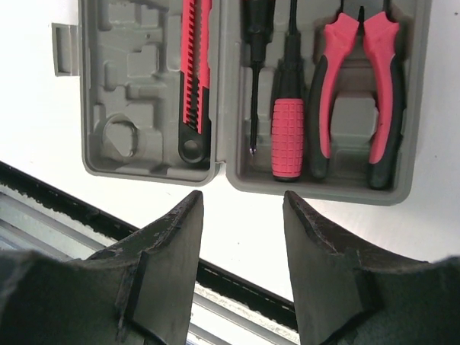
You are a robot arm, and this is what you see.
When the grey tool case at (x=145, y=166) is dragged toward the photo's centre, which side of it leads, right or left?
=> right
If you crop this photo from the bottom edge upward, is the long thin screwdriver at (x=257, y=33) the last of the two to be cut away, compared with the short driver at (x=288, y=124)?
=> yes
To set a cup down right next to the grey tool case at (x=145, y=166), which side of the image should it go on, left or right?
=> left
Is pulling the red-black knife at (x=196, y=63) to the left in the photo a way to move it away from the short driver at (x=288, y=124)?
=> yes
